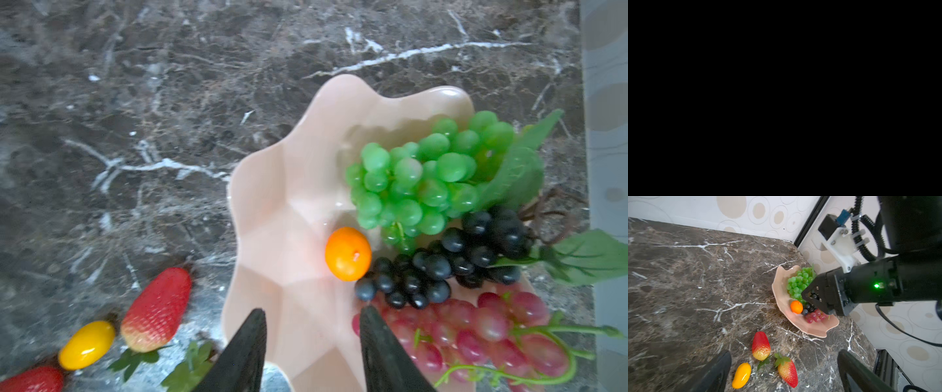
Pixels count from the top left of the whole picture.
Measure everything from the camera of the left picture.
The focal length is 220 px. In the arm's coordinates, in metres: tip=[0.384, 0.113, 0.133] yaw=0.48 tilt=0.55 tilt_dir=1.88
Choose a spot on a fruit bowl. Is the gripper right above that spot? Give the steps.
Fruit bowl: pixel (281, 210)
Going straight down, the gripper lands at: (299, 264)
Offset right in the picture ≈ -0.015 m
Offset up in the picture ≈ 0.044 m
Picture right, in the arm's axes = (cos(yaw), sin(yaw)) = (cos(0.48), sin(0.48)) = (0.887, 0.462)
Picture up, in the arm's axes = (-sin(yaw), cos(yaw)) = (-0.462, 0.887)
Move = offset right * picture right + offset up * picture up = -0.015 * (0.887, 0.462) + 0.044 * (-0.462, 0.887) = (-0.034, 0.032) m
Goal = tip + move = (0.384, 0.113) + (-0.034, 0.032) = (0.350, 0.145) m
Length of the move = sqrt((-0.034)^2 + 0.032^2) = 0.047 m
Lined up (within 0.02 m)? 0.047 >= 0.02, so no
